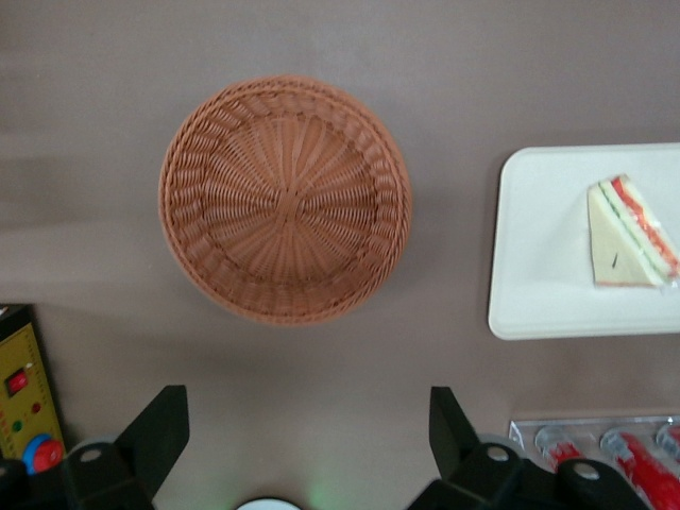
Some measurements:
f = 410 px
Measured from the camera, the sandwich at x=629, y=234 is 48.9 centimeters away.
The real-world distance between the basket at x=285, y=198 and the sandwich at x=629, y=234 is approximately 41.7 centimeters.
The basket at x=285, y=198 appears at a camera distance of 51.0 centimeters.
